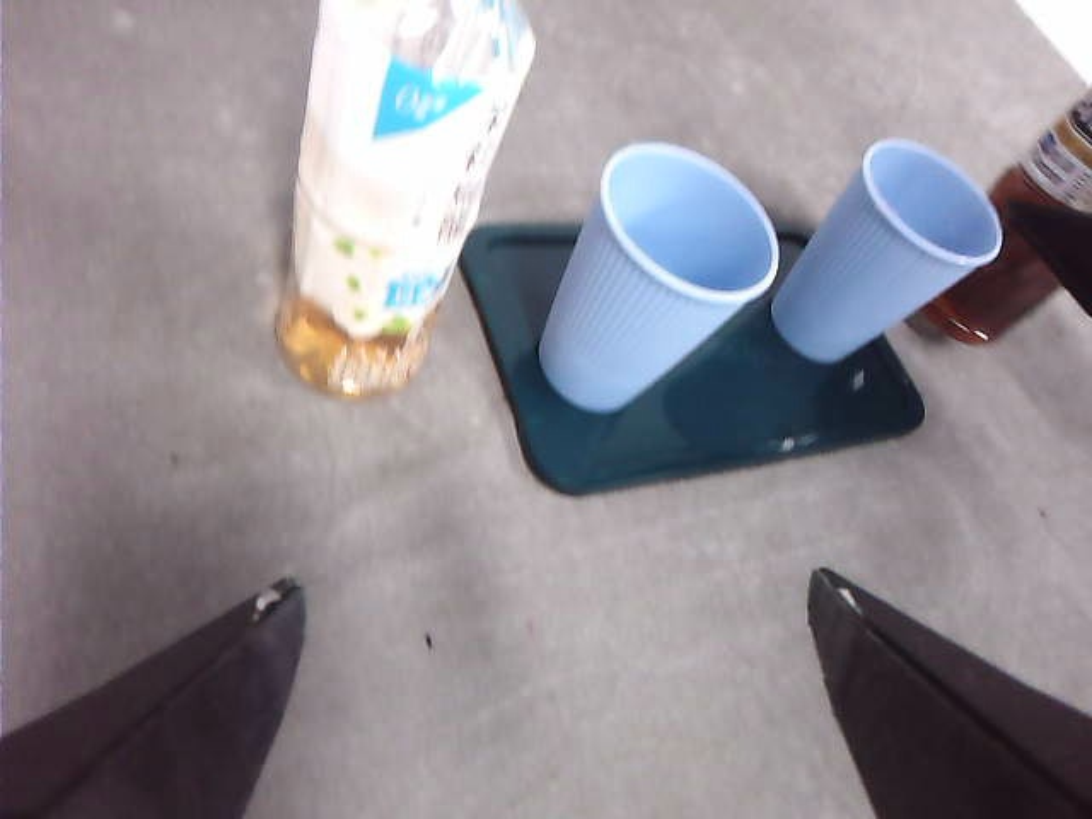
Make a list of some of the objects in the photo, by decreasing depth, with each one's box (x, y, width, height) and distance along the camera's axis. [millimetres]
1. light blue plastic cup: [771, 140, 231, 223]; 441 mm
2. dark green tray: [461, 225, 464, 270]; 433 mm
3. brown bottle: [921, 90, 171, 253]; 411 mm
4. light blue plastic cup: [539, 143, 239, 270]; 370 mm
5. clear plastic bottle: [276, 0, 258, 398]; 223 mm

